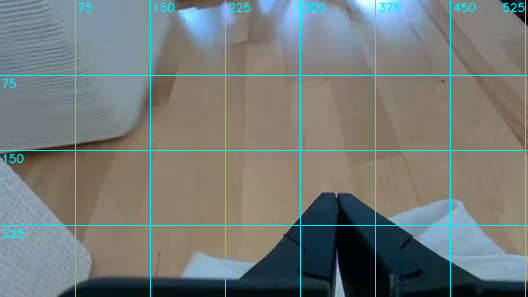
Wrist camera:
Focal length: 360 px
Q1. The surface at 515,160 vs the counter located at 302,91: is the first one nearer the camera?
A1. Yep.

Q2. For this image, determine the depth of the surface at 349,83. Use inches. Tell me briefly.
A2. 15.3 inches.

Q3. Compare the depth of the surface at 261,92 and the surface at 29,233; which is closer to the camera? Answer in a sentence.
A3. Pretty sure it's the surface at 29,233.

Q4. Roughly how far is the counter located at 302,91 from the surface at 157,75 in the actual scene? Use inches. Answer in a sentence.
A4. It's about 8.0 inches.

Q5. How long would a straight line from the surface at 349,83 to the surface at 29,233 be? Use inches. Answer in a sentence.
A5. I get 12.3 inches.

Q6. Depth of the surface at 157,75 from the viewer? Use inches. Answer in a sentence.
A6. It's 19.0 inches away.

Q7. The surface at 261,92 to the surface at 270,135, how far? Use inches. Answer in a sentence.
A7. I'd say 2.8 inches.

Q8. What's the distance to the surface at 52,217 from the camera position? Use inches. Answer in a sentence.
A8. The camera is 10.1 inches from the surface at 52,217.

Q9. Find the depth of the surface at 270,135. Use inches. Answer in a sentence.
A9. Its depth is about 14.2 inches.

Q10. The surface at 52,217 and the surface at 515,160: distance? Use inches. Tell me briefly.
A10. Straight line: 14.0 inches.

